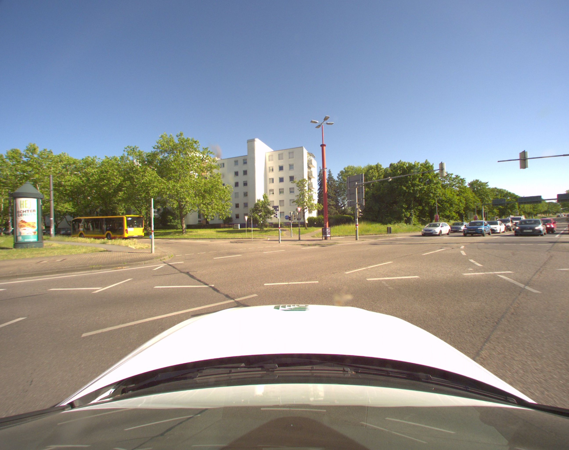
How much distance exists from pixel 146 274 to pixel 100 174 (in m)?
34.0

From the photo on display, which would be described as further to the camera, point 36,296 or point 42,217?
point 42,217

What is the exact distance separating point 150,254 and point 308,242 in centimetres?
1210

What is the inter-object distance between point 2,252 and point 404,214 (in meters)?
48.0

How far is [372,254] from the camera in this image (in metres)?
10.8

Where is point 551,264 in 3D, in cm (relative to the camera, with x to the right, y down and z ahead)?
(876, 132, 708)

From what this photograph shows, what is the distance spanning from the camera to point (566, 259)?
25.0 feet

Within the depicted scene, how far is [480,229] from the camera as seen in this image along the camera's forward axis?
20.1 meters

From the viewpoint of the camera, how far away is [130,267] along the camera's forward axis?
9469 millimetres

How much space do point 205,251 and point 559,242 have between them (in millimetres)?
21832

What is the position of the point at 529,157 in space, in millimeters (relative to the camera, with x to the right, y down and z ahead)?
(16337, -4405, 14442)

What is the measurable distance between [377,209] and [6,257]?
42714mm

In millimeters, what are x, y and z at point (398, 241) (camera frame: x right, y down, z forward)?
(9162, 1454, 17696)

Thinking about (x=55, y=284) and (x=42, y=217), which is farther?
(x=42, y=217)

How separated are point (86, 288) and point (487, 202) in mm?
99365

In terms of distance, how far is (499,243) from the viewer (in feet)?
43.6

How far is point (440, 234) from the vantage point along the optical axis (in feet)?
74.6

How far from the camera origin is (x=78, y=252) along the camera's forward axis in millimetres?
14286

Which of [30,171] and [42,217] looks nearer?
[42,217]

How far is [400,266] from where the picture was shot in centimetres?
756

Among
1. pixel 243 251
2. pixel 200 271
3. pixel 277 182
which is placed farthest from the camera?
pixel 277 182

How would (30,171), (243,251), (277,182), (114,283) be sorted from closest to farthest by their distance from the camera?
1. (114,283)
2. (243,251)
3. (30,171)
4. (277,182)

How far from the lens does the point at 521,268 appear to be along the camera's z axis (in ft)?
21.5
